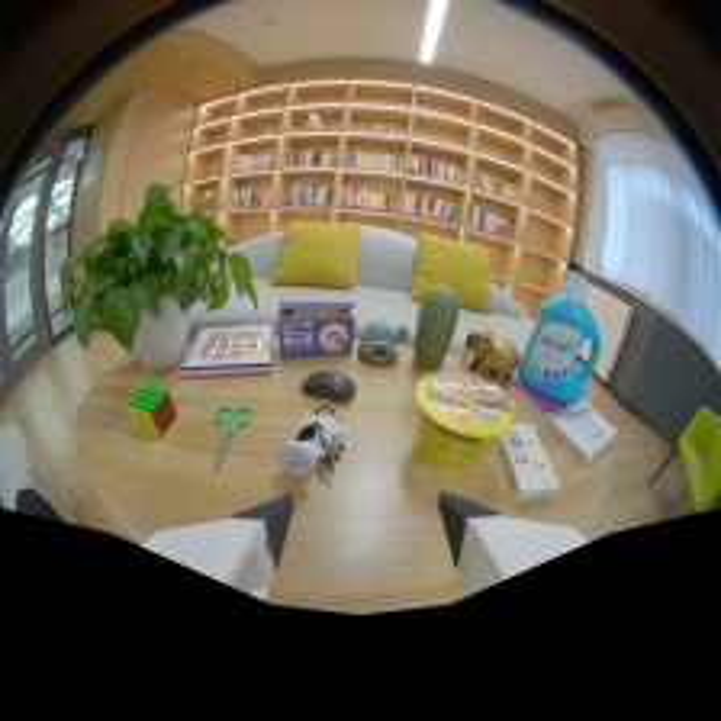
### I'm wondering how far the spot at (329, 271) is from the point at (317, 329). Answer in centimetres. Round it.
approx. 80 cm

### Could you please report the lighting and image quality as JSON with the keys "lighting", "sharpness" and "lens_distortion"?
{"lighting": "bright indoor", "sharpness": "slightly soft", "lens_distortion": "strong fisheye"}

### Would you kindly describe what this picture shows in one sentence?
A fisheye view shows a gripper's two jaws over a wooden table holding assorted items such as a potted plant, a puzzle cube, scissors, a yellow tub and a blue bottle, with a pale sofa and lit bookshelves behind.

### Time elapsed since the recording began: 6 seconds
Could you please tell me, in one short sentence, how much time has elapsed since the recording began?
6 seconds have elapsed since the recording began.

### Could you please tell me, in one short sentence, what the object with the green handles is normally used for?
It is a pair of scissors, normally used for cutting things such as paper.

